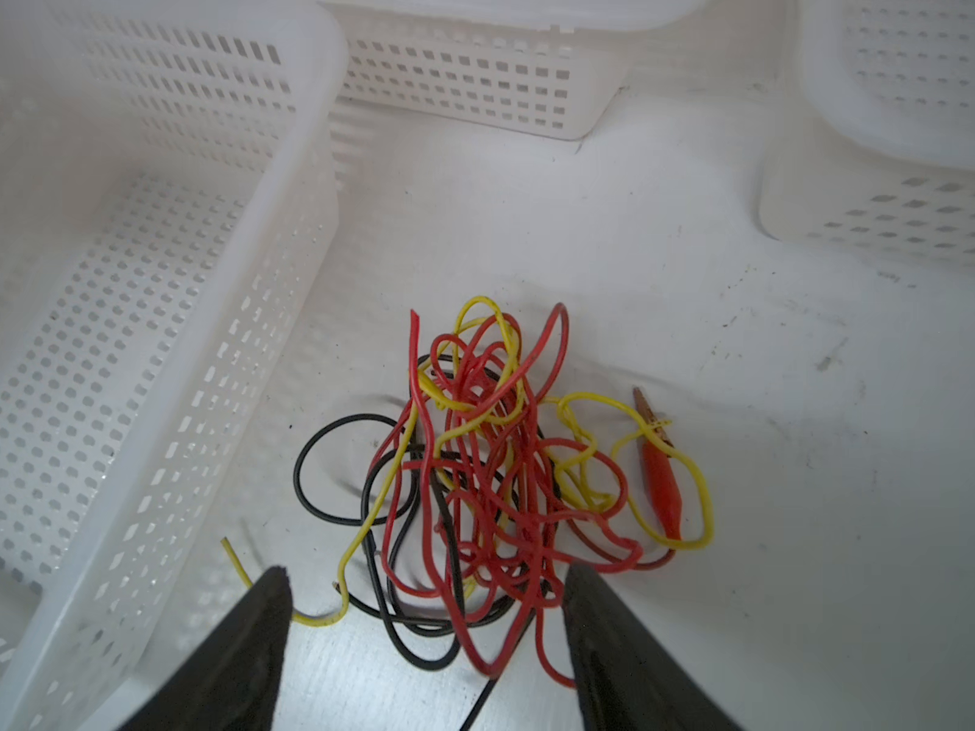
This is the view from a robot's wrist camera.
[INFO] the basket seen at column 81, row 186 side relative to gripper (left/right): Left.
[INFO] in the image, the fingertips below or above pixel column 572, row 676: Above.
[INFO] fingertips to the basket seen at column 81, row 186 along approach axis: 26.0 centimetres.
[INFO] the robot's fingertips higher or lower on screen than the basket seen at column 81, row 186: Lower.
